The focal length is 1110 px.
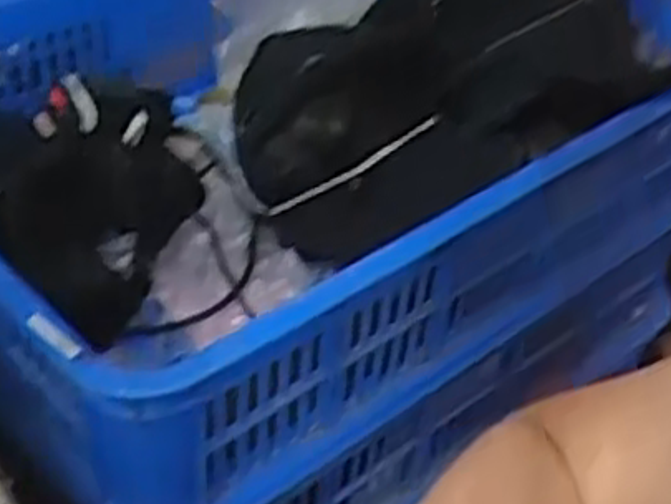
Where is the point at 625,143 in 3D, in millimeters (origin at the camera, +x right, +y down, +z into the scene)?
(192, -72, 729)

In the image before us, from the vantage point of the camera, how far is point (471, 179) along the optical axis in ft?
2.49

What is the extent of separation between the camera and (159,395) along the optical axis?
0.55 metres

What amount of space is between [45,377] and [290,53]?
0.25m

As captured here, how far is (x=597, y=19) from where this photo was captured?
760mm

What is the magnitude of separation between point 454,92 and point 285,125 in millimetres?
134

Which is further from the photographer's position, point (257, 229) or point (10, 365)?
point (257, 229)

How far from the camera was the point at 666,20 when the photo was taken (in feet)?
2.61

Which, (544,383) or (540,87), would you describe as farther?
(544,383)

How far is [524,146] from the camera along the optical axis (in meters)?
0.74

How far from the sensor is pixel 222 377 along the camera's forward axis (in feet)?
1.87

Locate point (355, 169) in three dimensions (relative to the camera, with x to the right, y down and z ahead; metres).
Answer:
(0.013, -0.053, 0.720)

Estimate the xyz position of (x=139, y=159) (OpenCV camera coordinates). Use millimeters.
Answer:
(-138, -65, 785)

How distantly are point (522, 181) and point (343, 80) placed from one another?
0.408 feet

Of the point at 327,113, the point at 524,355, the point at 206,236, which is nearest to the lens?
the point at 327,113

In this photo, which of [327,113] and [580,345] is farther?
[580,345]

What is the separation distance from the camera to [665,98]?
724mm

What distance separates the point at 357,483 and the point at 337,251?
161 millimetres

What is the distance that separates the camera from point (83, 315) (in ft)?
2.55

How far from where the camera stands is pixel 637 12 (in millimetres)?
777

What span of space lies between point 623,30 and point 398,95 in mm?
187

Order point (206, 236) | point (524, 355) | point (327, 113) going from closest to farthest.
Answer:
1. point (327, 113)
2. point (206, 236)
3. point (524, 355)

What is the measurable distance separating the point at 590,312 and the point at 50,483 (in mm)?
431
